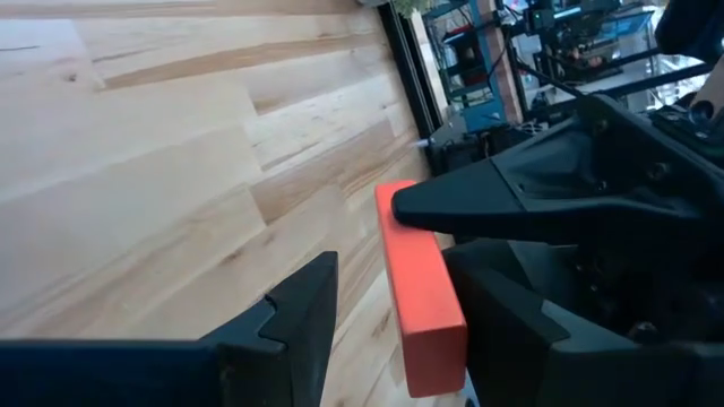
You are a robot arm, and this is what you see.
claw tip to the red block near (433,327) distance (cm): 2.8
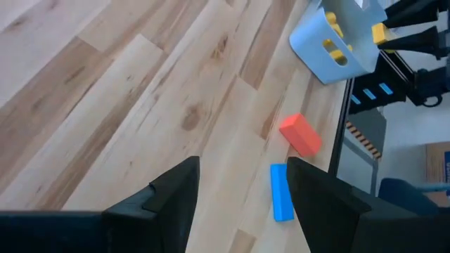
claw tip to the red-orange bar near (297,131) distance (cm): 24.2
